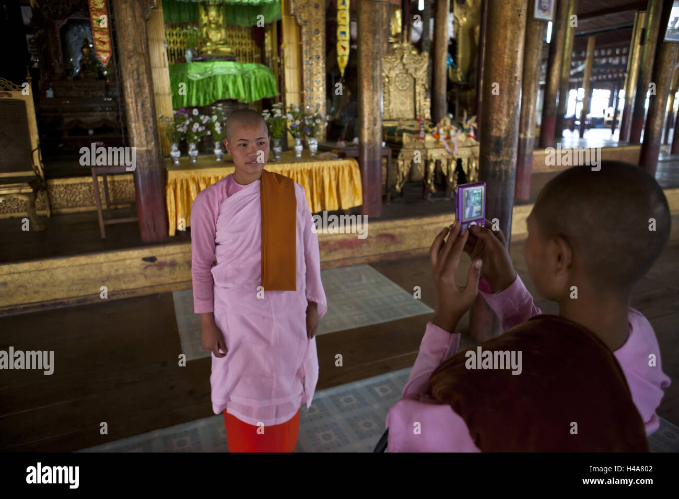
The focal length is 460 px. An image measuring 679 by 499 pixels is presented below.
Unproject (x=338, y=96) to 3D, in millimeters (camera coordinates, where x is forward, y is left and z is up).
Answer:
(10031, 17, 3361)

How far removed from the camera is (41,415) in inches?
99.0

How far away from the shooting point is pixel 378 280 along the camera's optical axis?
4.63 metres

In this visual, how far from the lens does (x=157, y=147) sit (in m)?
4.42

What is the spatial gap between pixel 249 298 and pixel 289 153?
460 centimetres

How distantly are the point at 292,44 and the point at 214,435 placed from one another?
6472 millimetres

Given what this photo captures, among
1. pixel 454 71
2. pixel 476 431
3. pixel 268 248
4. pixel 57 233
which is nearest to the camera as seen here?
pixel 476 431

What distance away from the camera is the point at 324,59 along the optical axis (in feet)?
23.9

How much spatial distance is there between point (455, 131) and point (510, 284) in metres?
5.54

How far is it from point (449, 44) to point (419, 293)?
360 inches

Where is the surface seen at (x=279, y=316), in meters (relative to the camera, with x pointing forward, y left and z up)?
(1.77, 0.23, -0.26)

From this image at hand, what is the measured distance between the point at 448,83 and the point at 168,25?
6.35 metres

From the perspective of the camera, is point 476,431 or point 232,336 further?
point 232,336

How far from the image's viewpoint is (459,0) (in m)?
10.3

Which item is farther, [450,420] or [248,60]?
[248,60]

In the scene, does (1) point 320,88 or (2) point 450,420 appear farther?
(1) point 320,88

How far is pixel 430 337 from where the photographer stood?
93 cm

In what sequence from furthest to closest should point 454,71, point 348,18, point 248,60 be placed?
point 454,71 → point 248,60 → point 348,18

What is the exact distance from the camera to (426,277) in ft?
15.5

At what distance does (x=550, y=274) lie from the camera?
0.81 m

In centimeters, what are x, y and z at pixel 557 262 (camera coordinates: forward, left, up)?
(80, -38, -2)

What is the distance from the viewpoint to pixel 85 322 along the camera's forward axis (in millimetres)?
3697

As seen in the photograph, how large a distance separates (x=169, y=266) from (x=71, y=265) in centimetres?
81
